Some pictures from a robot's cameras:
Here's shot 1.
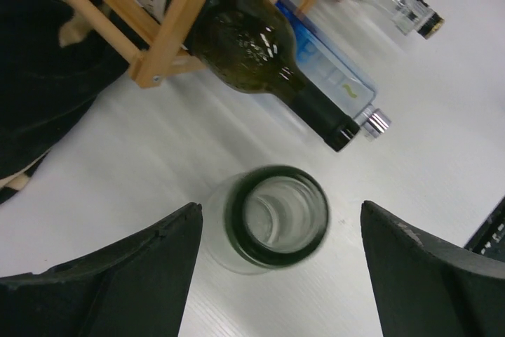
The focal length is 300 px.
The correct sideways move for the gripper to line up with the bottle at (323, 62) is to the right.
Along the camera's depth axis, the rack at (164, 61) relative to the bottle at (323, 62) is closer.
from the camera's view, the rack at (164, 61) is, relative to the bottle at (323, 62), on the left.
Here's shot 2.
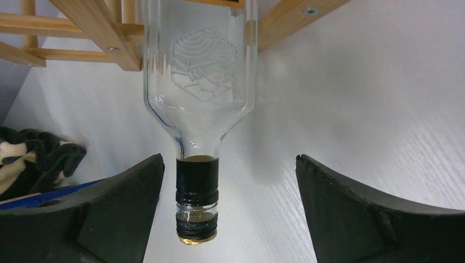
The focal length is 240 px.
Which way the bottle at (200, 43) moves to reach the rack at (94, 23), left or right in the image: left.
